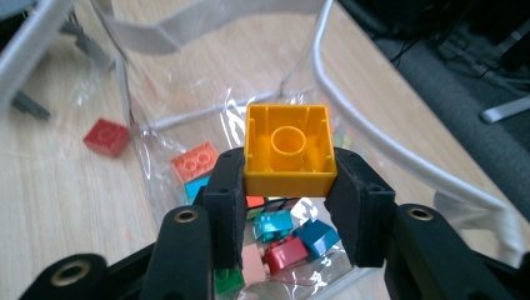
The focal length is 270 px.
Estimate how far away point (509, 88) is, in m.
1.562
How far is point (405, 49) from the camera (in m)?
1.561
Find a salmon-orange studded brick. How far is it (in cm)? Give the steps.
Position in the image: (195, 161)
Edges: (178, 172), (216, 151)
Size in pixels = sqrt((216 - 178)**2 + (172 - 151)**2) = 43 px
Physical size ~ 4.5 cm
Depth = focal length * physical size / size in pixels = 270 * 4.5 / 43 = 28.3 cm
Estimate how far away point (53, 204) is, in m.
0.261
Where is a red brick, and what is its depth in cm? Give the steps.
Position in the image: (285, 254)
Edges: (266, 262), (303, 243)
Size in pixels = sqrt((303 - 266)**2 + (262 - 243)**2) = 42 px
Physical size ~ 3.8 cm
Depth = focal length * physical size / size in pixels = 270 * 3.8 / 42 = 24.4 cm
